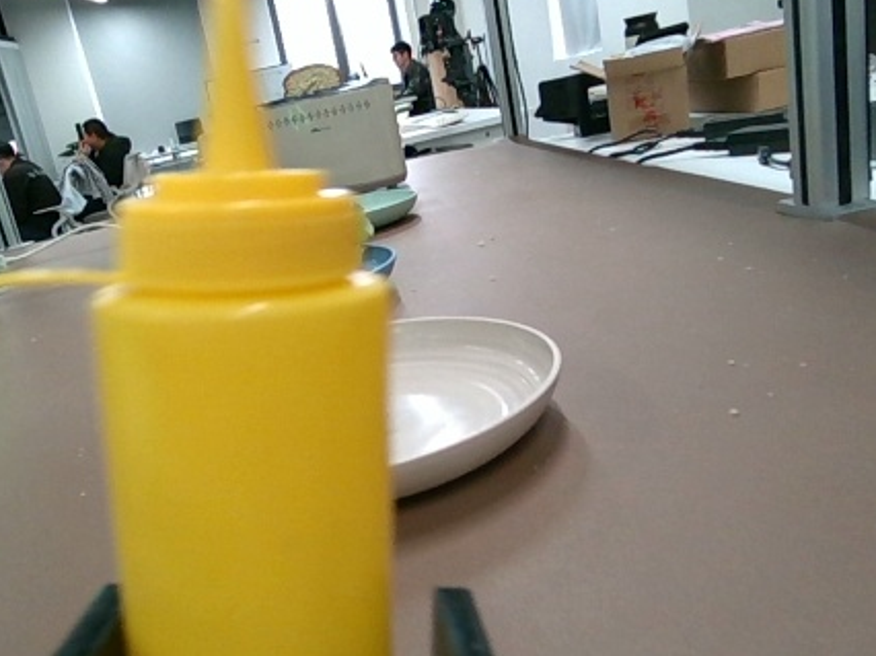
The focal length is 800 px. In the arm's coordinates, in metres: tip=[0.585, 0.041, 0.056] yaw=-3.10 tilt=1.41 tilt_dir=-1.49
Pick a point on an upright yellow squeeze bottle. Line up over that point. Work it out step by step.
Upright yellow squeeze bottle: at (247, 517)
Where the gripper would land: below the image
Gap right in the image ≈ 0.007 m
Gap up in the image ≈ -0.038 m (as if seen from straight overhead; perspective puts the point's pixel above the landing spot)
Image right, in the arm's axes = (cos(yaw), sin(yaw)) = (cos(-3.10), sin(-3.10)) = (-0.999, -0.042)
Image up, in the arm's axes = (-sin(yaw), cos(yaw)) = (0.042, -0.999)
Move = gap right × image right + gap up × image up = 0.007 × (-0.999, -0.042) + (-0.038) × (0.042, -0.999) = (-0.009, 0.038) m
Goal = tip + move = (0.585, 0.041) + (-0.009, 0.038) = (0.576, 0.079) m
Distance to move = √((-0.009)² + 0.038²) = 0.039 m
Lined up before moving (within 0.02 m)? 0.039 ≥ 0.02, so no
